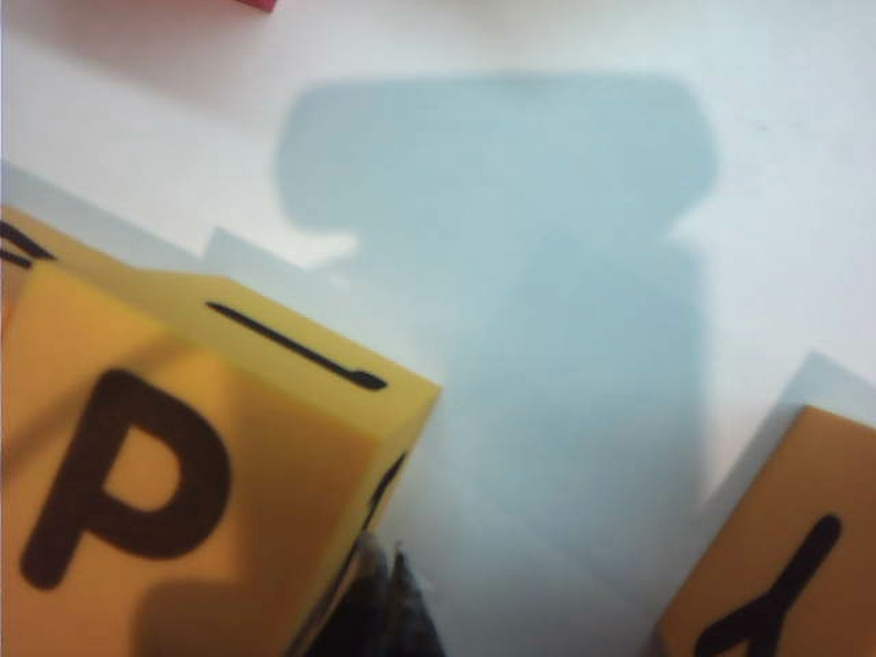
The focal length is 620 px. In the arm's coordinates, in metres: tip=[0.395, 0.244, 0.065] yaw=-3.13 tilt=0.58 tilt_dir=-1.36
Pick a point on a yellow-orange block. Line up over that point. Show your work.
Yellow-orange block: at (164, 481)
Where the gripper would land: (421, 516)
Gap right in the picture ≈ -0.024 m
Gap up in the picture ≈ 0.017 m
Picture right, in the arm's axes = (cos(yaw), sin(yaw)) = (cos(-3.13), sin(-3.13)) = (-1.000, -0.012)
Picture up, in the arm's axes = (-sin(yaw), cos(yaw)) = (0.012, -1.000)
Move = gap right * picture right + gap up * picture up = -0.024 * (-1.000, -0.012) + 0.017 * (0.012, -1.000) = (0.024, -0.017) m
Goal = tip + move = (0.395, 0.244) + (0.024, -0.017) = (0.419, 0.227) m
Length of the move = sqrt(0.024^2 + (-0.017)^2) = 0.029 m
Lined up before the move (within 0.02 m)? 0.029 >= 0.02, so no
